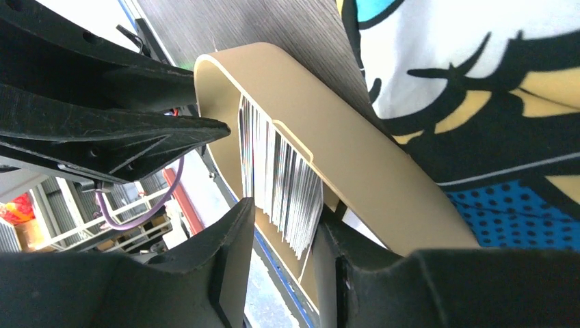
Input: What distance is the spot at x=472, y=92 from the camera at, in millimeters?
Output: 76 millimeters.
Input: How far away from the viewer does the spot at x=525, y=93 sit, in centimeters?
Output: 6.7 centimeters.
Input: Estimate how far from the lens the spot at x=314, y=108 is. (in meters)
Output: 0.127 meters.
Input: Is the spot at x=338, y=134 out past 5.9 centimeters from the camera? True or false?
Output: True.
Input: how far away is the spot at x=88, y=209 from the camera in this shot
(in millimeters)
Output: 3505 millimeters.
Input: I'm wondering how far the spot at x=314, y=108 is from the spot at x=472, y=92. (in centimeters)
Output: 6.3 centimeters.
